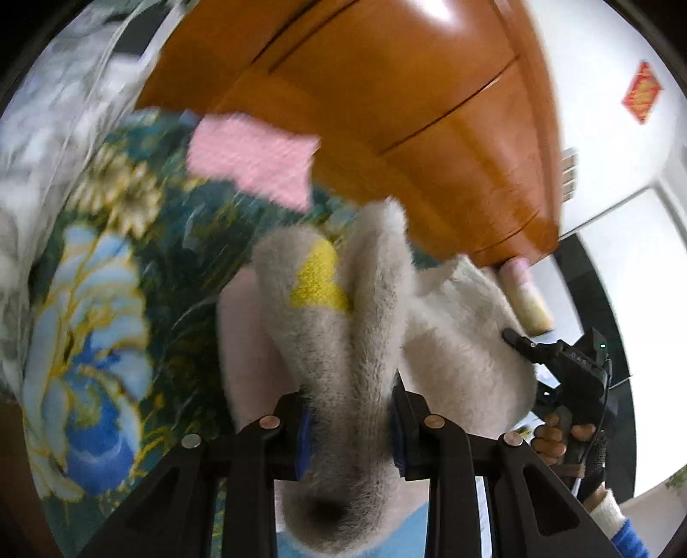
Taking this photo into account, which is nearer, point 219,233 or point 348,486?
point 348,486

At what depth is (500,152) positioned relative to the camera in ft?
1.456

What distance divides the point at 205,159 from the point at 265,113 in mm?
137

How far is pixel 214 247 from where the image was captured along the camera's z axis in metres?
0.232

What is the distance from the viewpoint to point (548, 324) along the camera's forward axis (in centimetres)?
81.1

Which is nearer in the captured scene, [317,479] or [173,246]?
[317,479]

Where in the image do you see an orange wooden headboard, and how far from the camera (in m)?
(408,107), 0.340 m

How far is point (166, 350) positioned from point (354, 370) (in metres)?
0.155

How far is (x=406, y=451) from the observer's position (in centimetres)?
6.9

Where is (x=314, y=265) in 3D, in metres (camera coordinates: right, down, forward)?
(-0.015, -0.016, 0.121)

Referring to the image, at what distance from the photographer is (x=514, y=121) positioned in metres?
0.365

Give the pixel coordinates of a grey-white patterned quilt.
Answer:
[56, 129]

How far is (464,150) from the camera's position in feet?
1.428

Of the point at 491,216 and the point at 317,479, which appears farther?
the point at 491,216

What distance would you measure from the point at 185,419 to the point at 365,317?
15.7 cm

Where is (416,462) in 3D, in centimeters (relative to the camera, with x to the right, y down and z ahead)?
(2.0, 4.7, 6.5)

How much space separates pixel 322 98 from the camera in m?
0.307

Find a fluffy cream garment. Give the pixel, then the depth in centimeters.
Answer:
[365,335], 10.5 centimeters

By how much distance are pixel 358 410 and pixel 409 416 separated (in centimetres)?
2.0

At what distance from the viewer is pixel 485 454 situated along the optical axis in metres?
0.064
